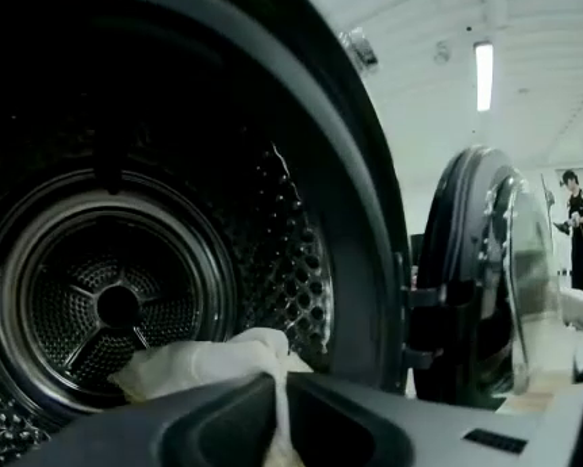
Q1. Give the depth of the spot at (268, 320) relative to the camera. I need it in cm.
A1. About 42.5 cm.

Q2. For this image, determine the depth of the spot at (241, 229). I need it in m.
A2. About 0.460 m.

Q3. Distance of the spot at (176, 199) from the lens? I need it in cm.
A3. About 44.8 cm.

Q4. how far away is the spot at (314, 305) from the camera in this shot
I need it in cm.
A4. About 35.6 cm.

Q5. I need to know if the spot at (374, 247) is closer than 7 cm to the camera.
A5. No.

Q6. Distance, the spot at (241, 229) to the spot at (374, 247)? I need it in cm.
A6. About 34.6 cm.

